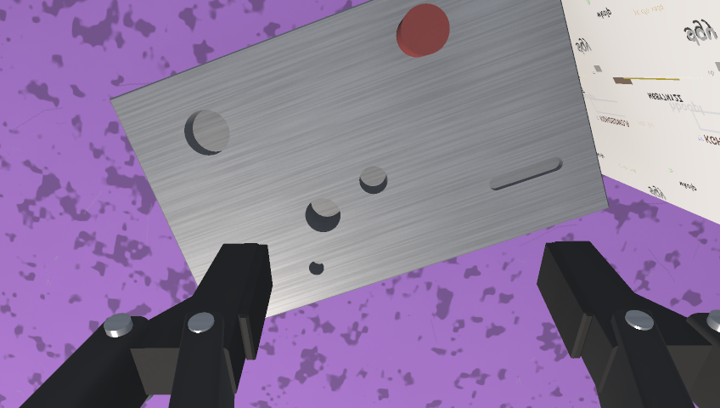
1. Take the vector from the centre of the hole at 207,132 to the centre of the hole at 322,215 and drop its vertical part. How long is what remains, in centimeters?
5
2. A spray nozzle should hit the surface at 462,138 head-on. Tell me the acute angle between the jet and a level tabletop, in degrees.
90
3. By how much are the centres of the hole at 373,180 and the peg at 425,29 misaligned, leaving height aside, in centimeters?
5
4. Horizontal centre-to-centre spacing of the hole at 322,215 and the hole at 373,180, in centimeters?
2
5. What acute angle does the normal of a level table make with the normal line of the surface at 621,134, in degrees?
90
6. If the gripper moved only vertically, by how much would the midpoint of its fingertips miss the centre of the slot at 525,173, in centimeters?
5
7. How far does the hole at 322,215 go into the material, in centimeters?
2
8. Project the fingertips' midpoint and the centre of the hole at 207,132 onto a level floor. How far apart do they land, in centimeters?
7
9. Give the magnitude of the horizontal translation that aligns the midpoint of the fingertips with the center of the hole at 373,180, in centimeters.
1
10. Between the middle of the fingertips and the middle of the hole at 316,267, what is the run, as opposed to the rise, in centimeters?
4
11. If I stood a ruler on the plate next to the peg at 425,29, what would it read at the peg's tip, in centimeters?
2
